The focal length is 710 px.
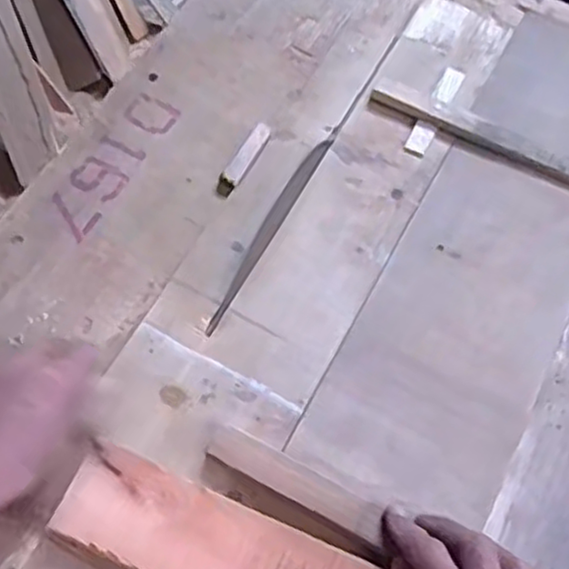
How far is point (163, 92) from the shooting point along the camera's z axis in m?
0.727

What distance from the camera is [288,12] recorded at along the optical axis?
791 mm

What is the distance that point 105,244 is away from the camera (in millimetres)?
644

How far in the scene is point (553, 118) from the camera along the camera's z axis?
0.728 meters

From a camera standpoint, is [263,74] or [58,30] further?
[58,30]

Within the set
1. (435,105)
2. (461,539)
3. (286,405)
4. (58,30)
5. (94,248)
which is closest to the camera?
(461,539)

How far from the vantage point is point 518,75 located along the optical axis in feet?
2.493

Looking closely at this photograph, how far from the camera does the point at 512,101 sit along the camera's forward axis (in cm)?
73.7

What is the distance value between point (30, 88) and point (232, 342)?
1.110m

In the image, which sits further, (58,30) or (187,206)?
(58,30)

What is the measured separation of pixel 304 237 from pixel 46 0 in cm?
111.9

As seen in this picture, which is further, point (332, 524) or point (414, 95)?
point (414, 95)

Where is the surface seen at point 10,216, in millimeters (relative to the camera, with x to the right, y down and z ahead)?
(-250, -62, 642)

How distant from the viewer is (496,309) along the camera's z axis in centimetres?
63.0

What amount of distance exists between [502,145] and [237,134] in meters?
0.251

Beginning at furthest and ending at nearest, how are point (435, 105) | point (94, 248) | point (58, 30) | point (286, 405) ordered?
point (58, 30) → point (435, 105) → point (94, 248) → point (286, 405)

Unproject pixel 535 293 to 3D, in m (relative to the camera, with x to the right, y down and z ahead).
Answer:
(0.217, 0.009, 0.640)

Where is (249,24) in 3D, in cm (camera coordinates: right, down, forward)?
(-3.9, -27.5, 78.1)

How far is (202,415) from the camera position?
1.840 ft

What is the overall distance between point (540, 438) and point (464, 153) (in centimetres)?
28.0

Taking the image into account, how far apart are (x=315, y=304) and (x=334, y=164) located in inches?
5.87

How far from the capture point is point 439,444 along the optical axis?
57.0 cm

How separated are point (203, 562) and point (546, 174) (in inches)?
18.46
